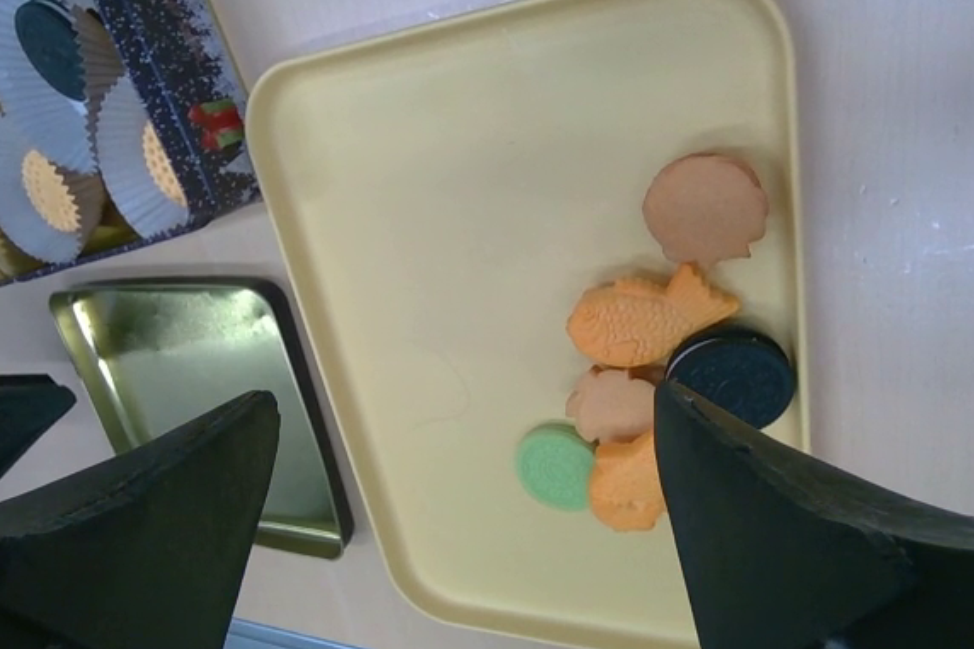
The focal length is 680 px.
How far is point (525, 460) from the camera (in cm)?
31.9
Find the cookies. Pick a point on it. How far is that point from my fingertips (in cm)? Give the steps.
Where the fingertips would meet: at (463, 402), depth: about 14.9 cm
Cookies: at (678, 363), depth: about 25.3 cm
Forward = object depth - fingertip depth = 25.3 - 14.9 = 10.4 cm
Right of the fingertips: about 7.7 cm
Down from the fingertips: about -0.1 cm
Straight-line distance = sqrt(forward^2 + right^2 + down^2) = sqrt(10.4^2 + 7.7^2 + (-0.1)^2) = 12.9 cm
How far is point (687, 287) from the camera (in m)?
0.25
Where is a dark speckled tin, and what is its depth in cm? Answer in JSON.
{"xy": [160, 55], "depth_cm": 26.5}
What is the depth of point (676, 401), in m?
0.13
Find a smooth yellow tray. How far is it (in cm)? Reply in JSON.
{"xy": [450, 242], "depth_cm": 29.2}
